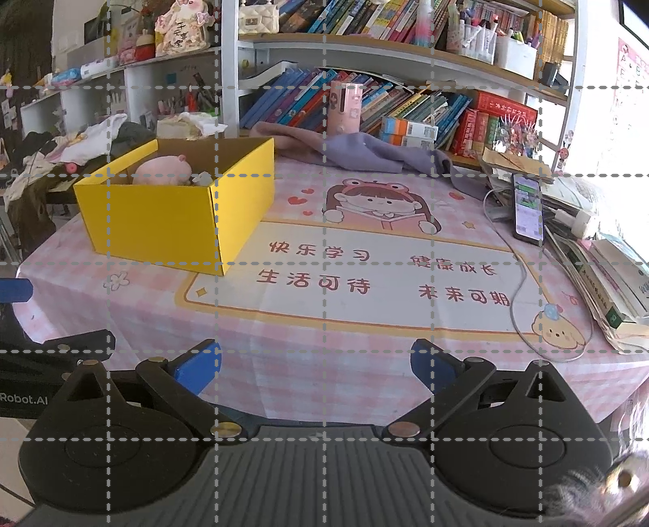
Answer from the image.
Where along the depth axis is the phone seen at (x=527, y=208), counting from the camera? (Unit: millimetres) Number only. 488
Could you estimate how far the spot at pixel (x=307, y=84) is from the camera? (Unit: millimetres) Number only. 710
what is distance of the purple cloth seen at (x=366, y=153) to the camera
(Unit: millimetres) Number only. 642
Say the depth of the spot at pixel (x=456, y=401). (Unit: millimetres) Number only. 64
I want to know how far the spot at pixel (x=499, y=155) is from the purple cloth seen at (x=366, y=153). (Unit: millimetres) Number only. 340
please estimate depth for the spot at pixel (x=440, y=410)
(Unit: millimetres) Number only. 62
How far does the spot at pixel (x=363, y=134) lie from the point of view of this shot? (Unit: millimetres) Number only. 655
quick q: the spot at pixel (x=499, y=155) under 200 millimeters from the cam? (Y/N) N.
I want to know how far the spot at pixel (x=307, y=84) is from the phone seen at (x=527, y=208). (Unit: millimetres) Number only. 625
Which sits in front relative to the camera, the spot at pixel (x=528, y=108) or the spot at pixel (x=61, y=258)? spot at pixel (x=61, y=258)
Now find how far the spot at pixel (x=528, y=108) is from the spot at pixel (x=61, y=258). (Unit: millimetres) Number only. 1170
